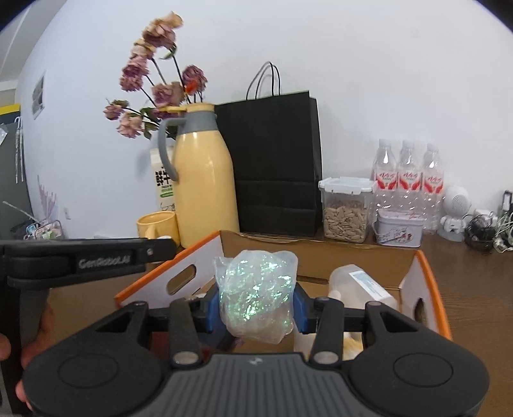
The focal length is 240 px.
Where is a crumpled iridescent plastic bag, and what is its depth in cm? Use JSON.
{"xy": [256, 295], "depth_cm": 12.2}
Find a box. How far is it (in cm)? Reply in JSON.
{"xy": [426, 276], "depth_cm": 22.3}
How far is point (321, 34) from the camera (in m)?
0.446
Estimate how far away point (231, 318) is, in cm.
11.9
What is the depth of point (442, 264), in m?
0.354
